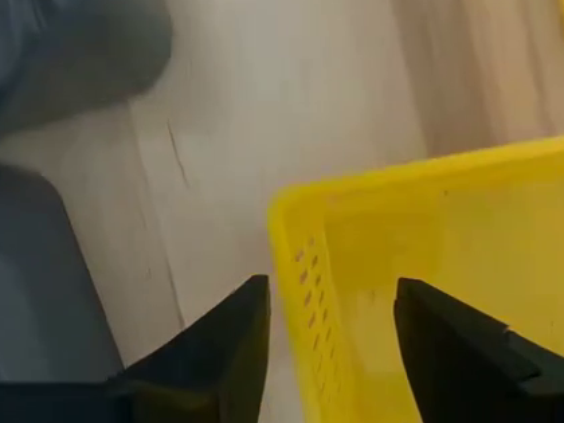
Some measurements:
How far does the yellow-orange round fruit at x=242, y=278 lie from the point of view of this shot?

I don't see a yellow-orange round fruit.

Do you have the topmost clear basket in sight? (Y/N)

N

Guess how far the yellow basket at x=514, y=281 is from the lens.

It's 173 millimeters away.

